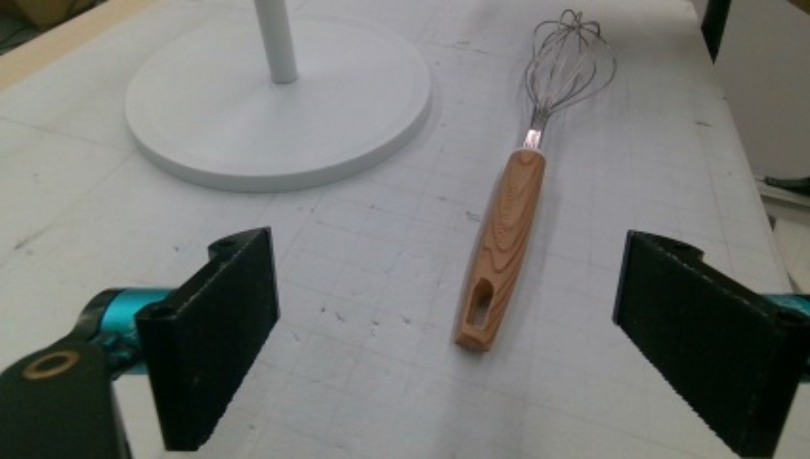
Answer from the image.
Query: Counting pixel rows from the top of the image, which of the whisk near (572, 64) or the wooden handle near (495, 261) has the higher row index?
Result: the wooden handle
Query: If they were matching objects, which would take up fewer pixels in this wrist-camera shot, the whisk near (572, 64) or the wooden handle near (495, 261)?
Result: the whisk
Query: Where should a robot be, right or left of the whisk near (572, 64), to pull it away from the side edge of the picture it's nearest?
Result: left
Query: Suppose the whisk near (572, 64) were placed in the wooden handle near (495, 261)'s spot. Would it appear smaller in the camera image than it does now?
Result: no
